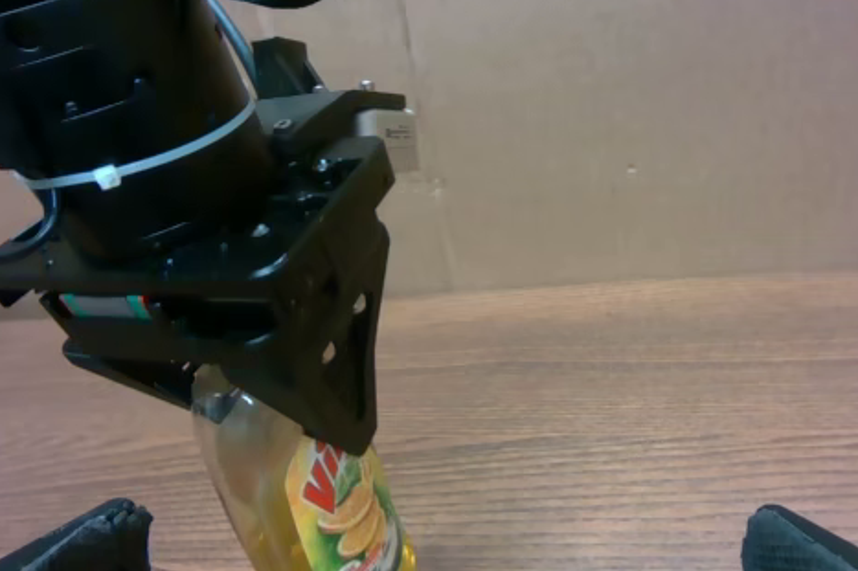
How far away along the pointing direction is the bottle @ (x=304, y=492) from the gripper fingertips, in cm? 8.5cm
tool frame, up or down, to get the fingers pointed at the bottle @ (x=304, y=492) down
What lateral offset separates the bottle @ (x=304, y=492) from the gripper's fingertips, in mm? 53mm left
